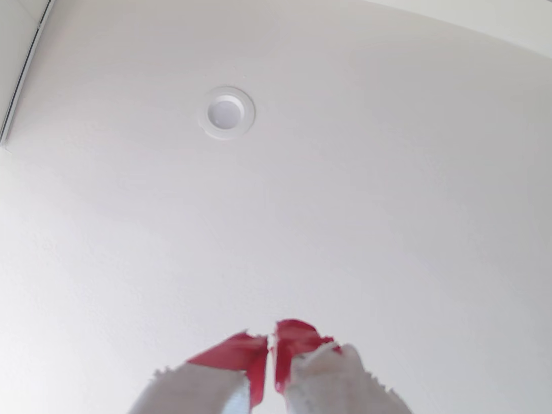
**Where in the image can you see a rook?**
Not found.

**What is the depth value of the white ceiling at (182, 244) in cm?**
97 cm.

